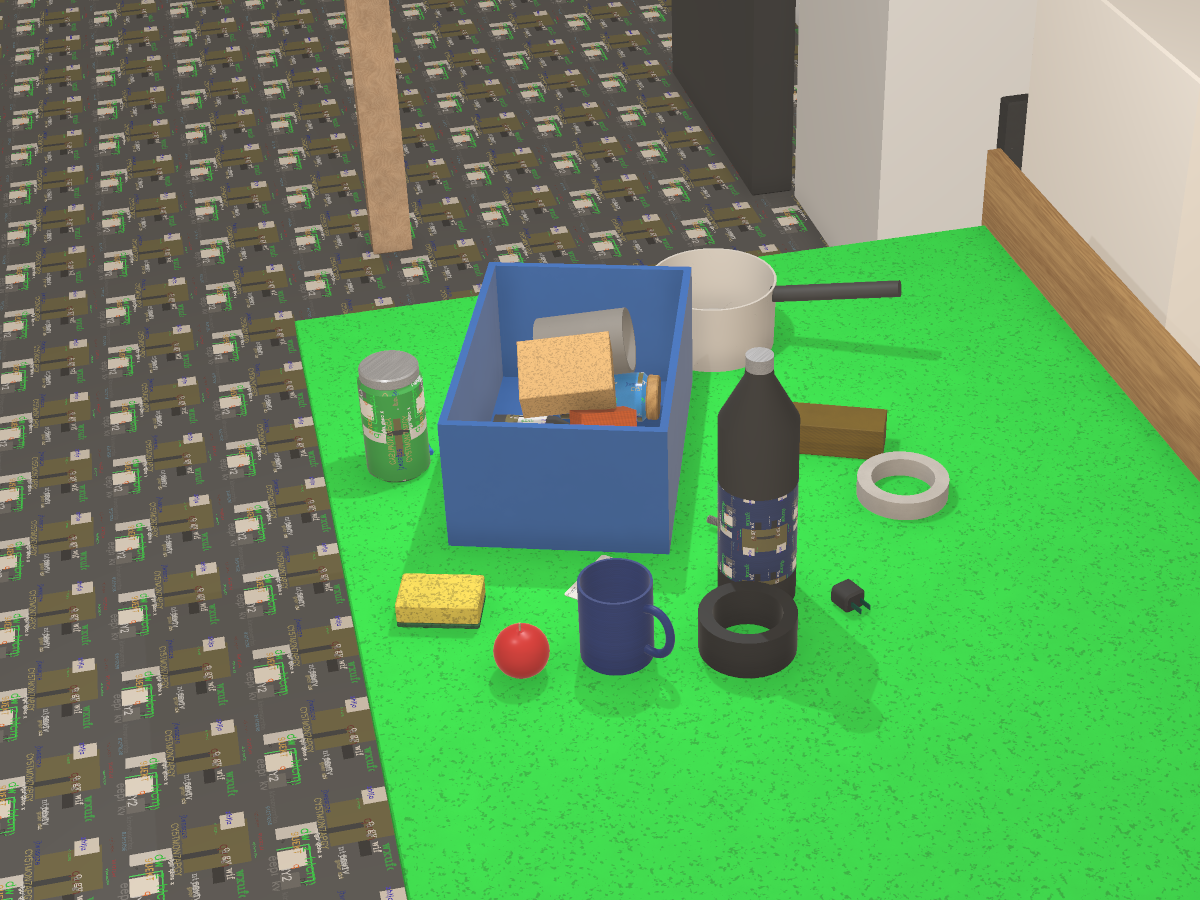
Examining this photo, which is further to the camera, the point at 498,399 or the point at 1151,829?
the point at 498,399

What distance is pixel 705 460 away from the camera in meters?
2.484

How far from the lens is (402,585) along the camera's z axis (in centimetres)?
224.3

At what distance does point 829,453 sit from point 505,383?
44.9cm

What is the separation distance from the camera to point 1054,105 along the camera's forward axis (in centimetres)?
326.1

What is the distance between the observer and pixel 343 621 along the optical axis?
10.859 feet

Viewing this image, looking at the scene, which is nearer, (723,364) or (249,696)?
(723,364)

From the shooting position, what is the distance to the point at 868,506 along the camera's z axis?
7.820ft

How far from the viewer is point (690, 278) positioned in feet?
8.298

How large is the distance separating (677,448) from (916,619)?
1.210 feet

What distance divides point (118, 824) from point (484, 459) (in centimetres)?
102.2

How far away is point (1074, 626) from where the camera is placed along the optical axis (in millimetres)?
2195

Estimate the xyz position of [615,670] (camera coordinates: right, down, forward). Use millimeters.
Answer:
(17, 236, 2147)

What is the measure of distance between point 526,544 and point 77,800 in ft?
3.362

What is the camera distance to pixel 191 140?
4.876 metres

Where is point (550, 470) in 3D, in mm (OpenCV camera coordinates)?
(-56, 23, 2278)

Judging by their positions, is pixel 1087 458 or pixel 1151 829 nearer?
pixel 1151 829

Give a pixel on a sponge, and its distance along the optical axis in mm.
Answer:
(440, 601), 2217 mm
